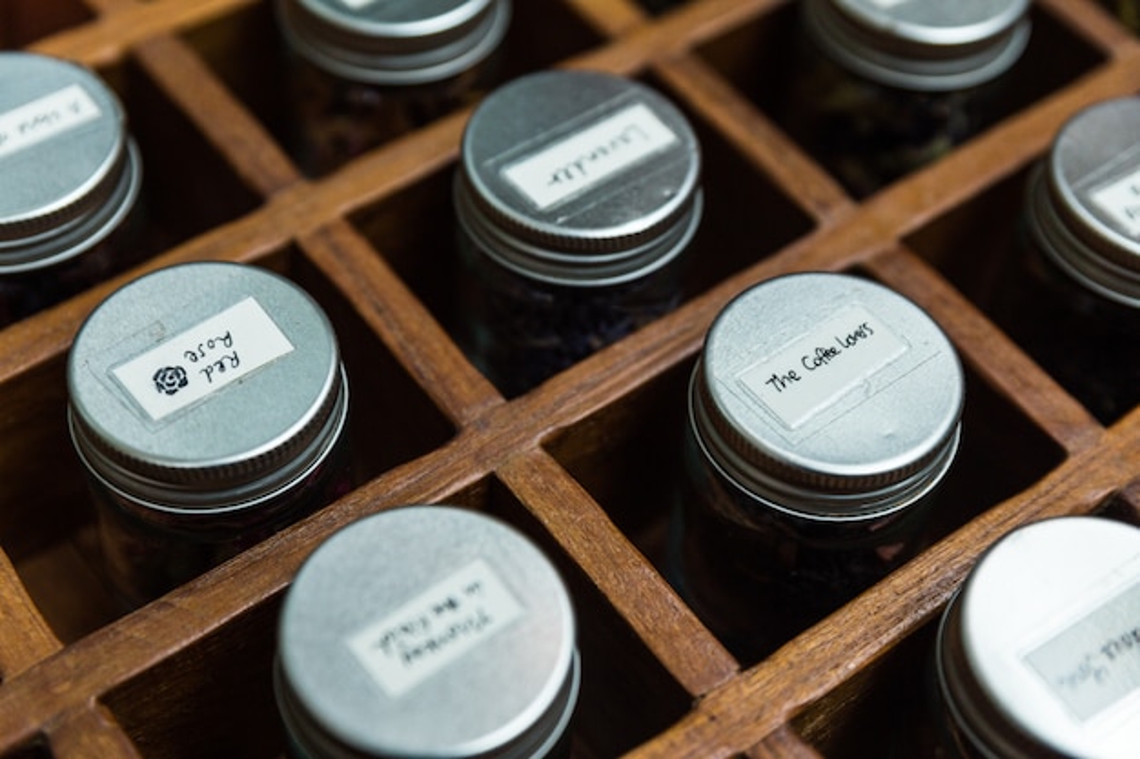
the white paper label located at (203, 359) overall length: 0.028 metres
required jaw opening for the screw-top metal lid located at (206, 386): 0.047 metres
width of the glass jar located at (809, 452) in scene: 0.047 metres
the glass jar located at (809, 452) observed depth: 0.402 metres
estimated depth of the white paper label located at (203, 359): 0.409 metres
